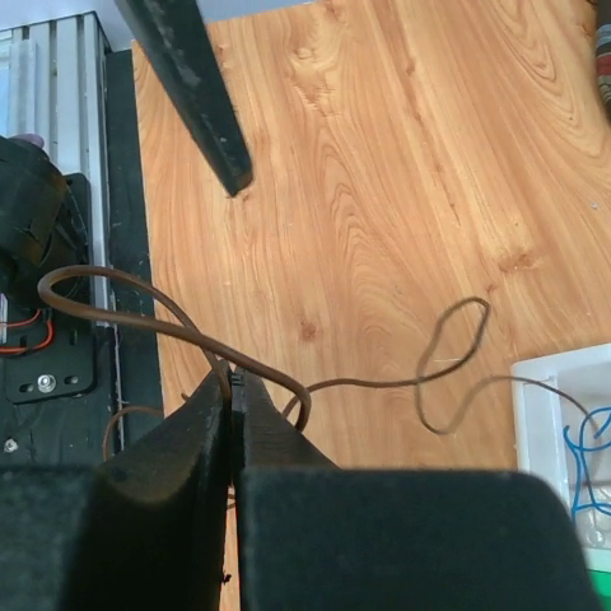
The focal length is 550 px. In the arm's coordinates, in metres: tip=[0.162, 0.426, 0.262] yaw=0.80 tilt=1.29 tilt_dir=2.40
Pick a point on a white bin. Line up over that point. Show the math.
White bin: pixel (606, 374)
Where the gripper would land: (281, 479)
Gap right in the image ≈ 0.198 m
Gap up in the image ≈ 0.052 m
Image right, in the arm's axes = (cos(yaw), sin(yaw)) = (cos(0.80), sin(0.80)) = (0.697, 0.717)
Image up, in the arm's axes = (-sin(yaw), cos(yaw)) = (-0.717, 0.697)
Move = gap right · image right + gap up · image up = 0.198 · (0.697, 0.717) + 0.052 · (-0.717, 0.697) = (0.101, 0.178) m
Goal = tip + move = (0.162, 0.426) + (0.101, 0.178) = (0.263, 0.604) m
Distance to move = √(0.101² + 0.178²) = 0.205 m
Lined up already (within 0.02 m)? 0.205 ≥ 0.02, so no
